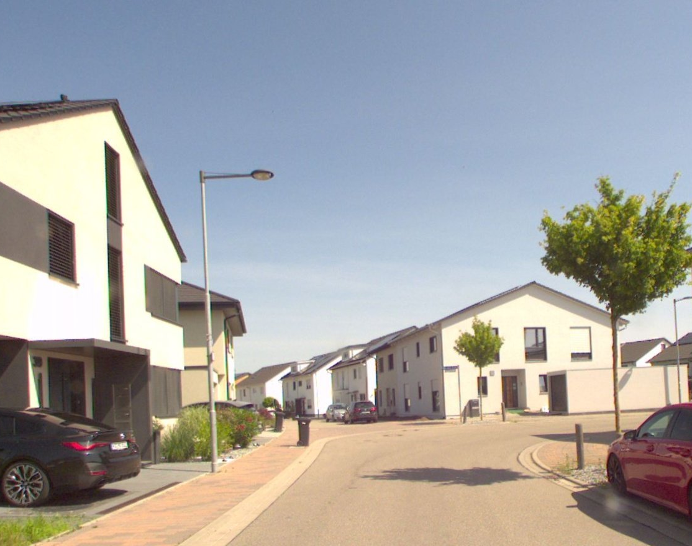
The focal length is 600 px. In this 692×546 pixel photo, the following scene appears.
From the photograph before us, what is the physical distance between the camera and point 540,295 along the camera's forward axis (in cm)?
3901

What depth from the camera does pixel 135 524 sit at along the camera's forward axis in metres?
7.34

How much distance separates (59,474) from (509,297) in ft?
110

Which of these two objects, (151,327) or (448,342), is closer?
(151,327)

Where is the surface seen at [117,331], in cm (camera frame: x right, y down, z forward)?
(-592, 160, 1647)

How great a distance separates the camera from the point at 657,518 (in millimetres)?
6702

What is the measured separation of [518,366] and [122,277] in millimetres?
27679

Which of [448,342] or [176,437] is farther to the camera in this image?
[448,342]

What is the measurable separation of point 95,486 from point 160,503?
936mm

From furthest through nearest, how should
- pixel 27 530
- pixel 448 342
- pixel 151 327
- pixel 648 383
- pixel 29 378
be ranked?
pixel 448 342 → pixel 648 383 → pixel 151 327 → pixel 29 378 → pixel 27 530

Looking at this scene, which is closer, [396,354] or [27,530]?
[27,530]

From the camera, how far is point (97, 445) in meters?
9.03

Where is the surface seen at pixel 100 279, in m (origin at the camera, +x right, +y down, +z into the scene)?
(-5.87, 0.28, 15.54)

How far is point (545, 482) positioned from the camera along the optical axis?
10.1 meters

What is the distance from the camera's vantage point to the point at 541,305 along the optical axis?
128 ft

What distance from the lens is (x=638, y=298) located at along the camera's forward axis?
408 inches

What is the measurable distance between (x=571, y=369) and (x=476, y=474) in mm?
29750

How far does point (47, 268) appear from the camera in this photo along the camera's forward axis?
13114mm

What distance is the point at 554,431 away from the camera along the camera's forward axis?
22.7 m

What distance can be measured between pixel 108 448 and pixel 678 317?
109 ft

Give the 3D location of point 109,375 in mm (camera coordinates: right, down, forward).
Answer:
(-5468, 2428, 14456)

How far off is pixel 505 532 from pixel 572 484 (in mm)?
4203

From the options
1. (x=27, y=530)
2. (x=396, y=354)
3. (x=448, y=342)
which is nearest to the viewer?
(x=27, y=530)
